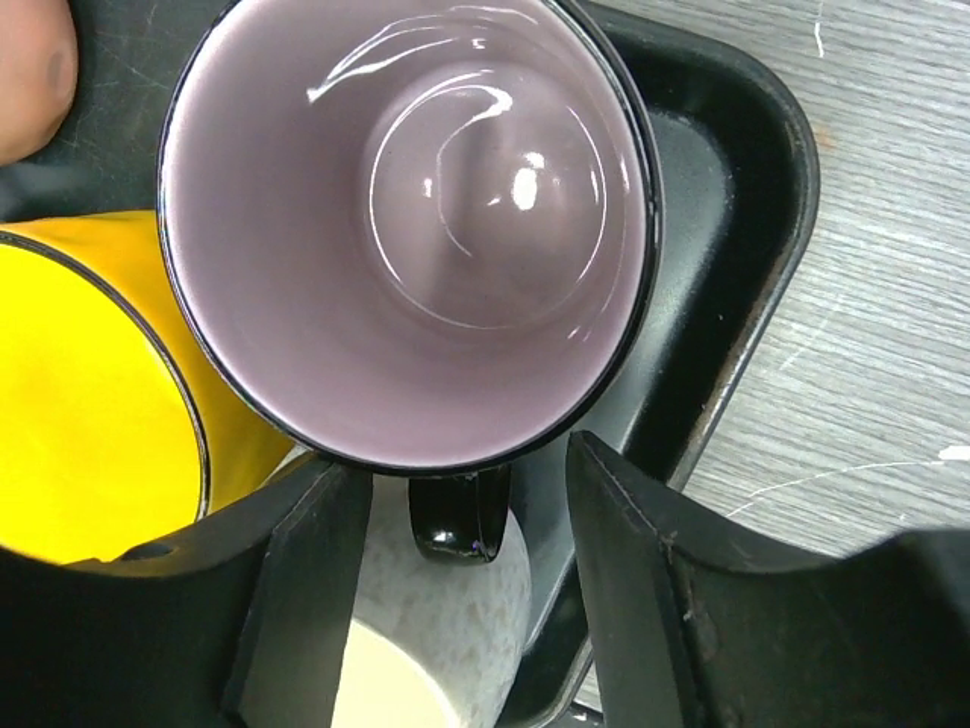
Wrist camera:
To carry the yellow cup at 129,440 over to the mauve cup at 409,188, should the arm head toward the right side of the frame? yes
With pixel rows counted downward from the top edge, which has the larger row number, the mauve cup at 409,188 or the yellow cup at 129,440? the yellow cup
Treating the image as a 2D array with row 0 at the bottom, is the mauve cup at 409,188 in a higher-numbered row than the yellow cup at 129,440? yes
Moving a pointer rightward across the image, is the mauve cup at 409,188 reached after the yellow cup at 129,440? yes
